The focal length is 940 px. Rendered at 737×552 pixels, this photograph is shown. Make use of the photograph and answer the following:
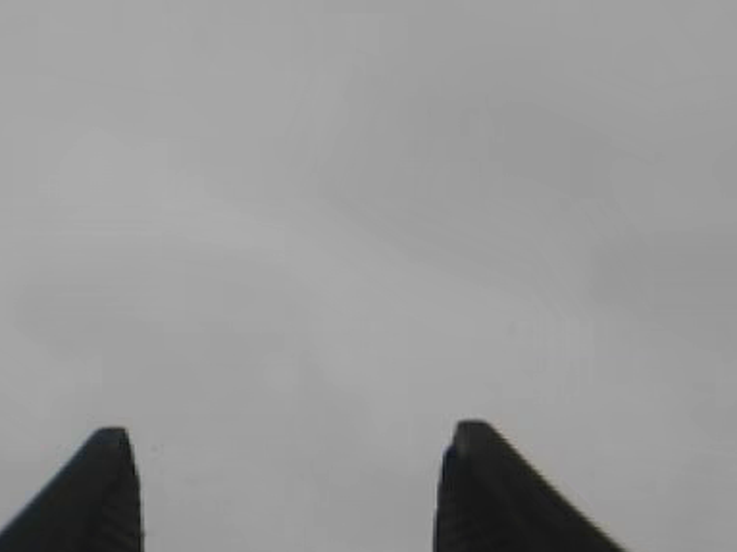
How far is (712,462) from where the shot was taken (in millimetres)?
295

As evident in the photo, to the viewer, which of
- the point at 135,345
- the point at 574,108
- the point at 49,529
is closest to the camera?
the point at 49,529

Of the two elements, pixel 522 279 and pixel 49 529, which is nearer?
pixel 49 529

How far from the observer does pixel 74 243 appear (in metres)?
0.295

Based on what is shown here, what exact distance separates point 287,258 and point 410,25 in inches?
3.08

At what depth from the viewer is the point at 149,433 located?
1.013 ft

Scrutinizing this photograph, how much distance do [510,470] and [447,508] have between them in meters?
0.012

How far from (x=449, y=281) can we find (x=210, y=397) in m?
0.086

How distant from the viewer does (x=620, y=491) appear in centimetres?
30.0

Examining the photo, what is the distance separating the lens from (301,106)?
10.98 inches

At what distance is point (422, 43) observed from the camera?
0.272 metres

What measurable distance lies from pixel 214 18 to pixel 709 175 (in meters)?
0.148

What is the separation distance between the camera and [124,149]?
0.286m

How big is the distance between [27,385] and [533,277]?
0.551 feet

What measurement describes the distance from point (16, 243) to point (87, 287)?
0.027 metres

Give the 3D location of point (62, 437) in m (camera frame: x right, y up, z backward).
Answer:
(-0.103, -0.054, -0.312)

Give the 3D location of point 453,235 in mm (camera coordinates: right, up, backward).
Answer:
(25, 12, -284)

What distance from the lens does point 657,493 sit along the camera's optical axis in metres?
0.299

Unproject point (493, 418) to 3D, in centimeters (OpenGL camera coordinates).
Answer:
(3.8, -4.4, -29.7)

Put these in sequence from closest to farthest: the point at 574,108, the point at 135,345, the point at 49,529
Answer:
the point at 49,529 < the point at 574,108 < the point at 135,345

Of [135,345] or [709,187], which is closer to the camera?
[709,187]

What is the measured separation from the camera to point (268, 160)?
0.283m

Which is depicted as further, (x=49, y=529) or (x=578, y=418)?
(x=578, y=418)
